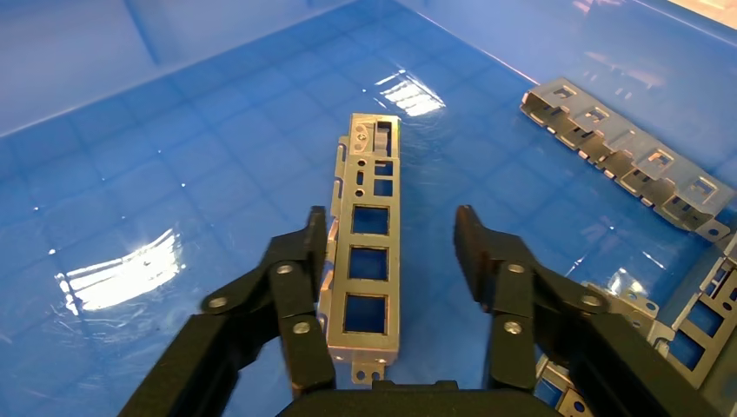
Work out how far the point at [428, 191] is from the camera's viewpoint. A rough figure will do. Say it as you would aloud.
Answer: twenty-six centimetres
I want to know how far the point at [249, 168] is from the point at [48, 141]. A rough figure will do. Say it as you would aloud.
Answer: fifteen centimetres
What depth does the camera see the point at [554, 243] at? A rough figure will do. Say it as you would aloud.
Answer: twenty-four centimetres
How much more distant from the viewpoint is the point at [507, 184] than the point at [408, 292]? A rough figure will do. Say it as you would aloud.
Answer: five centimetres
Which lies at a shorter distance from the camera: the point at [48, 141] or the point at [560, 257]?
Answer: the point at [560, 257]
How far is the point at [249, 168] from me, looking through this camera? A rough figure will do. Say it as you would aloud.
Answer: twenty-seven centimetres
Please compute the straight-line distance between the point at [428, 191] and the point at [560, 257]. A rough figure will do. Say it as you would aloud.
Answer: nine centimetres
